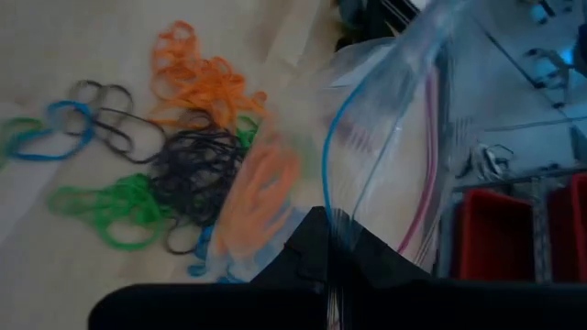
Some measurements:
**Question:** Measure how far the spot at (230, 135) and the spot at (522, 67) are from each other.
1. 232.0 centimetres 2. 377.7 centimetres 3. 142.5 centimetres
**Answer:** 2

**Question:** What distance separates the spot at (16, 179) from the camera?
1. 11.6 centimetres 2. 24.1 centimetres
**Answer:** 2

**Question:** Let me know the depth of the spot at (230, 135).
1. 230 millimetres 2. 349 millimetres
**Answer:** 2

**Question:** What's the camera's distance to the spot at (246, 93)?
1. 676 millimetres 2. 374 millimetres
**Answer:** 2

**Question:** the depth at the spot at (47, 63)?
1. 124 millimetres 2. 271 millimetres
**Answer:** 2

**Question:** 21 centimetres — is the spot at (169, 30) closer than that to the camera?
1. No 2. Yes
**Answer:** 1

